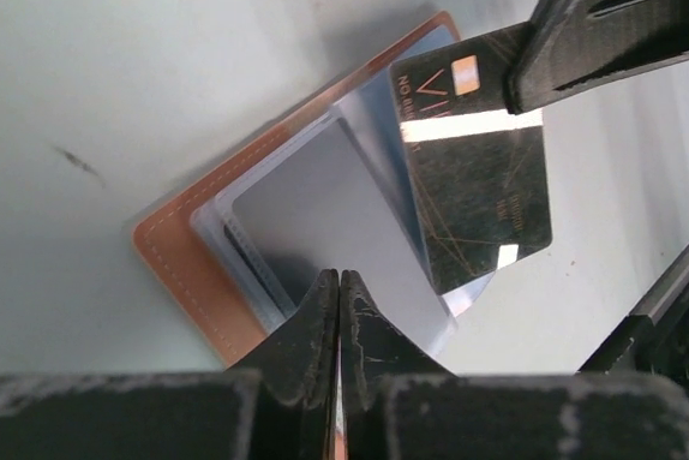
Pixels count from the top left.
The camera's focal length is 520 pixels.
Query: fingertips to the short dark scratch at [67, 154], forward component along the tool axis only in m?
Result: About 0.011 m.
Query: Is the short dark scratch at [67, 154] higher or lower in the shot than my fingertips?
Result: Higher.
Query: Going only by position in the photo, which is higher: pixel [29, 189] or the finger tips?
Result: Pixel [29, 189].
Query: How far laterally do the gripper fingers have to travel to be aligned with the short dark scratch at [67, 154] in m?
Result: Left 0.066 m.
